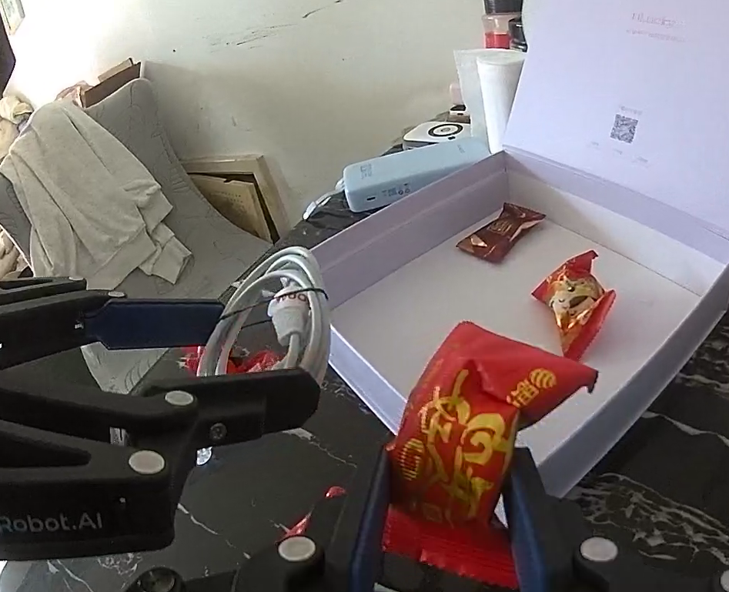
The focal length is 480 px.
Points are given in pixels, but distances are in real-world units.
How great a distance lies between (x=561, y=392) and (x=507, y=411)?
0.015 metres

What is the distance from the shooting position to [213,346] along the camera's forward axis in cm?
17.8

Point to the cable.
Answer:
(285, 318)

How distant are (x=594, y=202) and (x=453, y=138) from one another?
0.776 feet

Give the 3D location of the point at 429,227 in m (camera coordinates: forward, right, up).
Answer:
(0.380, 0.051, 0.056)

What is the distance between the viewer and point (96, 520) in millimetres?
72

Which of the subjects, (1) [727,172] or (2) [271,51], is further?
(2) [271,51]

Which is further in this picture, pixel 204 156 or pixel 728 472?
pixel 204 156

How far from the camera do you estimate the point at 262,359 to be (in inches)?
13.35

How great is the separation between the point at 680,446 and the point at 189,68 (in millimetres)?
1100

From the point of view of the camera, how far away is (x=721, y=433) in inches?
7.91

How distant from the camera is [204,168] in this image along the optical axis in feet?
3.635

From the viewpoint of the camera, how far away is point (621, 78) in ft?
0.923

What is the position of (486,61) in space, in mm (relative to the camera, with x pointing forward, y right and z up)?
(385, 102, 216)

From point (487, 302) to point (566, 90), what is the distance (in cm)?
18.2

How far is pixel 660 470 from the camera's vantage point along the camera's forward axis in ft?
0.658

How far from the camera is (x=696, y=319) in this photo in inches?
8.39

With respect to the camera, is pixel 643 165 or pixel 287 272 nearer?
pixel 287 272
